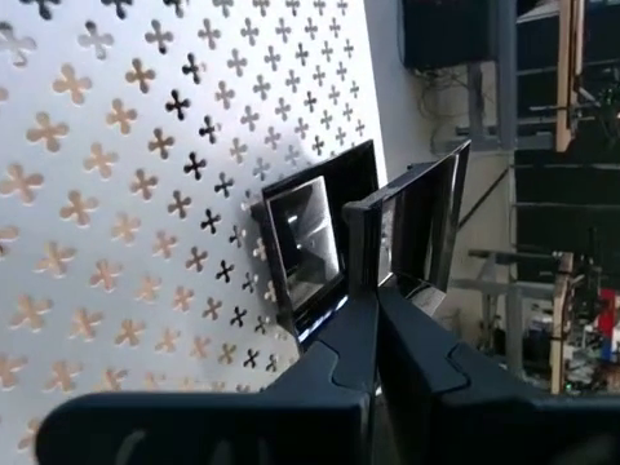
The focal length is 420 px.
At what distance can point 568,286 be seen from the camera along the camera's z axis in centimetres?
306.1

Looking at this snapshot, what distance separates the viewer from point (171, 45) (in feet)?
0.346

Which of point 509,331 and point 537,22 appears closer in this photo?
point 537,22

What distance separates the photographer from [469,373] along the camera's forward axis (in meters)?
0.061

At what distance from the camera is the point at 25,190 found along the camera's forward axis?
3.28 inches

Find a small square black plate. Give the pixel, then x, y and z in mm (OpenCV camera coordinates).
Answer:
(306, 246), at (-1, 5, 146)

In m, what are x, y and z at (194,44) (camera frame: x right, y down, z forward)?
(-0.030, -0.049, 0.111)

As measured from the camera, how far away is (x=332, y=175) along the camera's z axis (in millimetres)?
153

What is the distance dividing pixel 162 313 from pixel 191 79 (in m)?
0.061

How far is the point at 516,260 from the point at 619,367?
1.149 meters

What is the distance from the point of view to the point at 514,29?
2286mm

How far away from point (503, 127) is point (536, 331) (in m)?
1.680

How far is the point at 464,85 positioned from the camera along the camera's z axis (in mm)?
2774

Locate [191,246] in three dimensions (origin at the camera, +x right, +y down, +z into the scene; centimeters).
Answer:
(-3.2, 0.4, 11.5)

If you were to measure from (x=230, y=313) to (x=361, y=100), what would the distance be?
10.5 cm

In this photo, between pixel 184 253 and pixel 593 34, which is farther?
pixel 593 34

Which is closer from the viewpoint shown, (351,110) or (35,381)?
(35,381)

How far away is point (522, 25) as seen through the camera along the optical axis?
238.5 cm
